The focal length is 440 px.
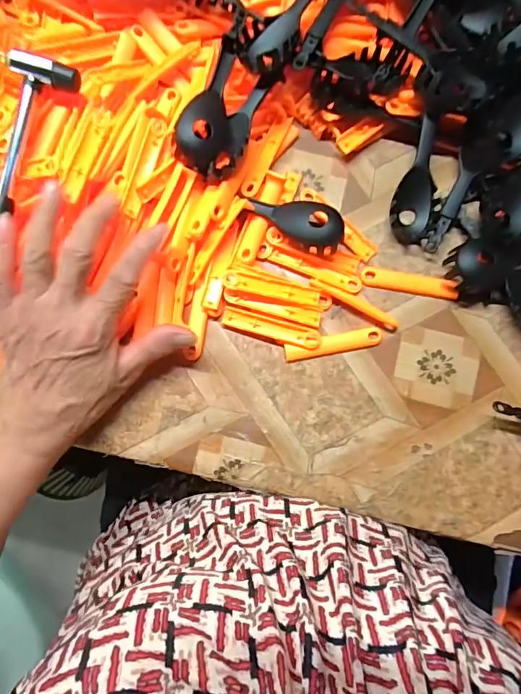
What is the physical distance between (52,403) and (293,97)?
0.291m

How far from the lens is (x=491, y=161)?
1.123 feet

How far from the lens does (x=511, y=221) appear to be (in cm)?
33.2

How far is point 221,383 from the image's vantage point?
340 millimetres

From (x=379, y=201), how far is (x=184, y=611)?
315 millimetres

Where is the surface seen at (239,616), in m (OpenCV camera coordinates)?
(-0.010, 0.130, 0.213)

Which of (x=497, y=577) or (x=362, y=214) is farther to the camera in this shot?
(x=497, y=577)

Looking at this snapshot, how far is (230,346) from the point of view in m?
0.342

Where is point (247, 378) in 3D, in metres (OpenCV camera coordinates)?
(-0.010, 0.024, 0.340)

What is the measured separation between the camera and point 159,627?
20.2 cm

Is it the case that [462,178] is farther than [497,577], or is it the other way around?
[497,577]

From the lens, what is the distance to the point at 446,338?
0.347 m

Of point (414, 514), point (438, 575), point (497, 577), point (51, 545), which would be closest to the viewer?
point (438, 575)

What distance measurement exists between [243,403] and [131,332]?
3.96 inches

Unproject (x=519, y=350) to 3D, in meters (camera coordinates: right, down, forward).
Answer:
(0.205, 0.003, 0.347)

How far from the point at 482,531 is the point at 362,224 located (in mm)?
255

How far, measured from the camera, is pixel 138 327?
33.2 centimetres

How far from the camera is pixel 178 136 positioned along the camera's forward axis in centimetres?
31.4

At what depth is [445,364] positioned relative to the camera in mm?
344

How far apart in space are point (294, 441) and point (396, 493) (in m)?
0.086

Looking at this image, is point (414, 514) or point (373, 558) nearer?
point (373, 558)

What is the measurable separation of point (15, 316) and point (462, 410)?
1.082 ft

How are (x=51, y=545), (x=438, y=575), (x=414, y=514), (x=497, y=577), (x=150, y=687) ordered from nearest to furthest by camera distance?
(x=150, y=687), (x=438, y=575), (x=414, y=514), (x=497, y=577), (x=51, y=545)
